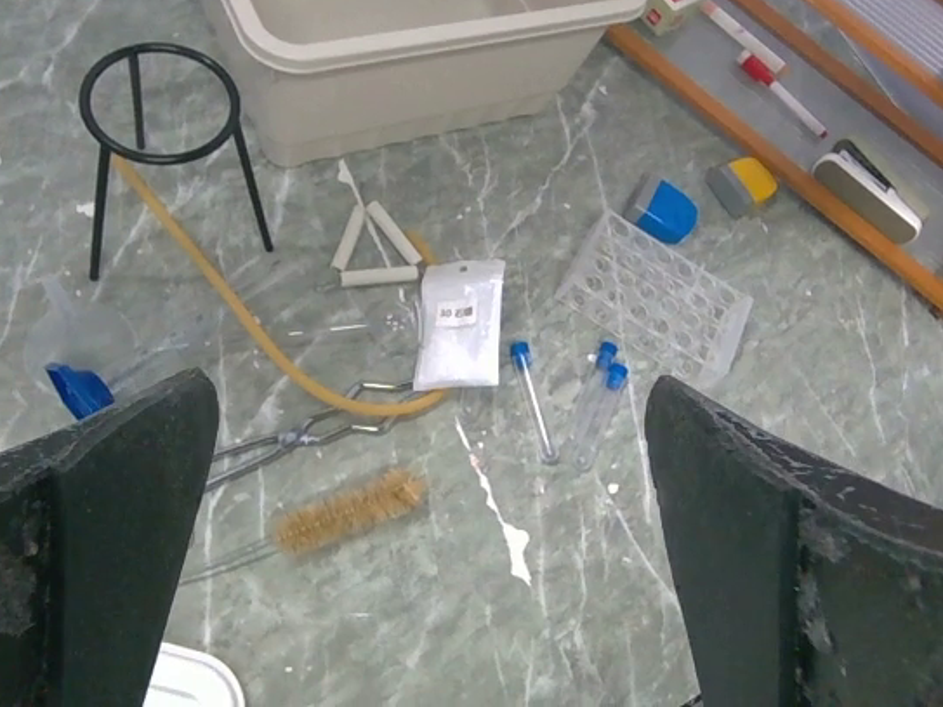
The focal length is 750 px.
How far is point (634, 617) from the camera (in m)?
0.475
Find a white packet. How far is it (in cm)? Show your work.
Position in the image: (457, 363)
Edges: (421, 323), (499, 327)
Apparent span = sqrt((499 - 421)^2 + (327 - 323)^2) = 78 px
True span: about 5.5 cm
Distance = focal length * true span / apparent span = 750 * 5.5 / 78 = 52.9 cm
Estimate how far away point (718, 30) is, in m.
0.755
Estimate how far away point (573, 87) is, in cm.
67.0
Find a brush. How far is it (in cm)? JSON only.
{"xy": [339, 516], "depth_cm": 43.7}
